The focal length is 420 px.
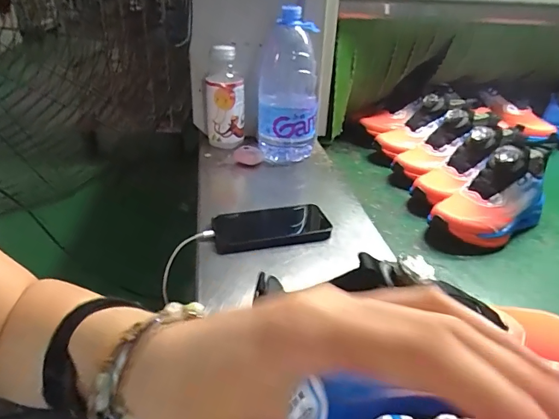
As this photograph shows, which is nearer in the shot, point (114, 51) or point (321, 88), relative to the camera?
point (321, 88)

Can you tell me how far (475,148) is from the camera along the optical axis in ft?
2.185

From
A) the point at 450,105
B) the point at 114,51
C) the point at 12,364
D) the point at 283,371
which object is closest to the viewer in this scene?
the point at 283,371

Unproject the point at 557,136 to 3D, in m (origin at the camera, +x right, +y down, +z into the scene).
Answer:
(0.589, -0.155, 0.884)

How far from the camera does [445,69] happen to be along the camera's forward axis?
3.105ft

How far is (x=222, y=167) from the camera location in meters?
0.813

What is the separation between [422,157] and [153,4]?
1820mm

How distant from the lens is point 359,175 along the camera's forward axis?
2.567ft

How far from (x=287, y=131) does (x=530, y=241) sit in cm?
41.3

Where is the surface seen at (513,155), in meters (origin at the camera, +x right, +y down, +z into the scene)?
(0.325, -0.075, 0.581)

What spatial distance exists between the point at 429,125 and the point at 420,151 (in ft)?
0.277

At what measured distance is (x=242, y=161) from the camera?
715 mm

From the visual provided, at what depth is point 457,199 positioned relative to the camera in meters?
0.605

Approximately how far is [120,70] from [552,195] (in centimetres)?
228.7

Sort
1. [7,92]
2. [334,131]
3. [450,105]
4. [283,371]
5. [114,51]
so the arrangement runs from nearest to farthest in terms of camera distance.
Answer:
1. [283,371]
2. [7,92]
3. [450,105]
4. [334,131]
5. [114,51]

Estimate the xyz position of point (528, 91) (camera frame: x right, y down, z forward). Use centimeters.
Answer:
(58.1, -27.5, 97.3)

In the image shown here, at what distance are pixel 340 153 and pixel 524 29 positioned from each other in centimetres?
41.6

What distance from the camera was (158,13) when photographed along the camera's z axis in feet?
6.719

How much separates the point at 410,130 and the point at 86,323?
75.0 centimetres

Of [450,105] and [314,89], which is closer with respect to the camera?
[314,89]

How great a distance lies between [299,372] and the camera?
12.8 centimetres

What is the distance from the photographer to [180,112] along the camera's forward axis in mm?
2304

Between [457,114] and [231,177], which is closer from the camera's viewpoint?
[457,114]
